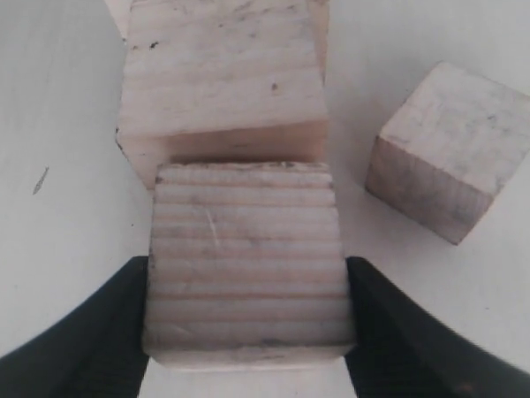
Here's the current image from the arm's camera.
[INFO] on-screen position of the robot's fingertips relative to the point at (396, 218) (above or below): below
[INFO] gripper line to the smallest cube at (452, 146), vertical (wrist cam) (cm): up by 3.2
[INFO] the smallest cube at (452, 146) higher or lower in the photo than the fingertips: higher
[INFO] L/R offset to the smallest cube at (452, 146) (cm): right by 6.2
